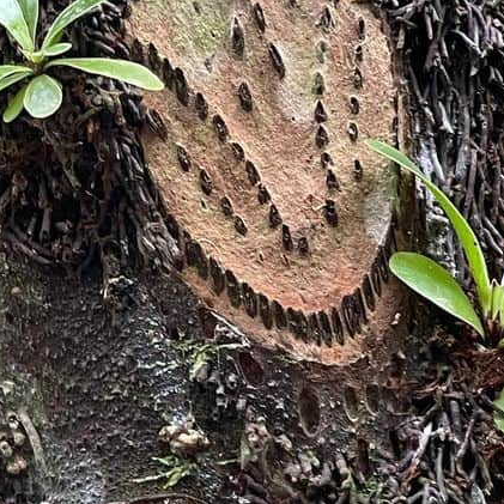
<question>How far apart, point to point, are the wet green leaf at <113, 71> and the surface at <220, 325>? Measure in centimetres. Round it.</question>
<answer>4</answer>
<question>What distance is there between the surface at <47, 493> and the surface at <178, 241>? Measure in centimetres. Round it.</question>
<answer>5</answer>
<question>distance camera the wet green leaf at <113, 71>
Measure in centimetres. Round it.</question>
<answer>21</answer>
<question>How far away does the surface at <220, 325> sit from the point where this was shot? Measure in centimetres. Round it.</question>
<answer>22</answer>
<question>Is the surface at <178, 241> at less than 9 centimetres from the camera?</question>
<answer>no</answer>
